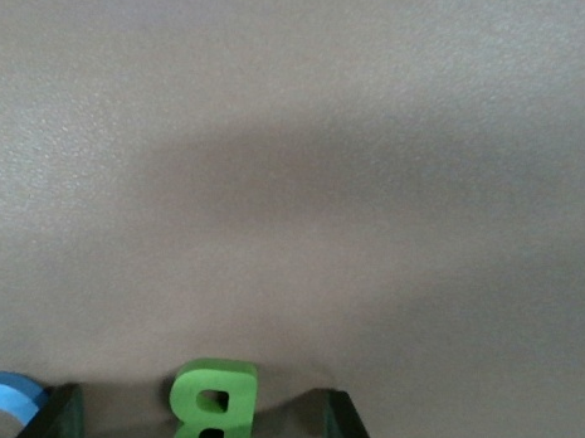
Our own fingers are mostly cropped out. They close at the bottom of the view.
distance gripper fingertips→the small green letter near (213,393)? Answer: 26 mm
